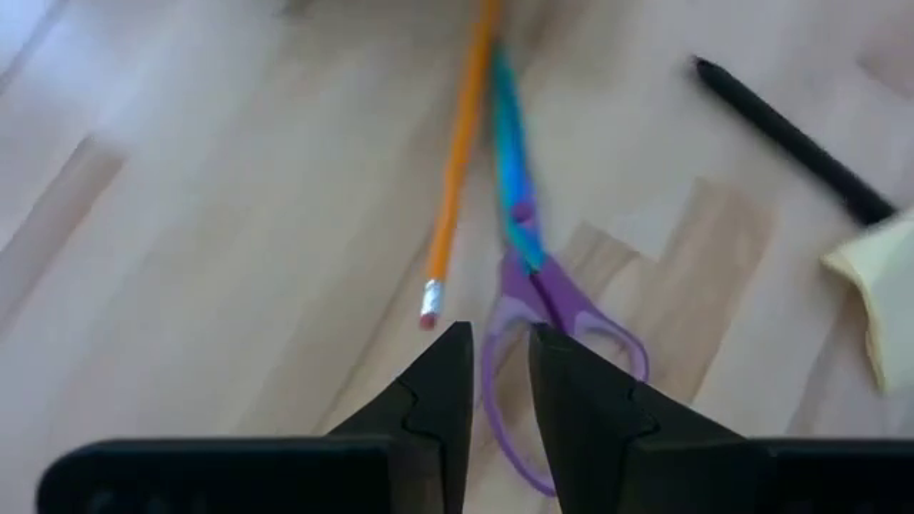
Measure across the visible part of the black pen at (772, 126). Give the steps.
True size ≈ 11.7 cm
Endpoints: (694, 60), (881, 219)
Size in pixels = √((881 − 694)² + (219 − 60)²) = 245 px
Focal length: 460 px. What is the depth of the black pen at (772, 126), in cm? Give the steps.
Distance from the camera = focal length × true size ÷ size in pixels = 460 × 11.7 ÷ 245 = 22.0 cm
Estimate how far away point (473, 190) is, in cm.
21.6
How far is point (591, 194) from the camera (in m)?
0.218
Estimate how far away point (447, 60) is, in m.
0.223
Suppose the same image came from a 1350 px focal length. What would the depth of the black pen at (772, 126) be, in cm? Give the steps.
Distance from the camera = focal length × true size ÷ size in pixels = 1350 × 11.7 ÷ 245 = 64.5 cm
